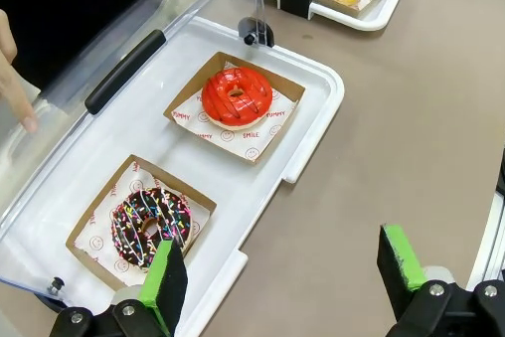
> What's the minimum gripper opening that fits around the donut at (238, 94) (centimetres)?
9.0 cm
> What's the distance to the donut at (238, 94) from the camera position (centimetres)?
47.2 cm
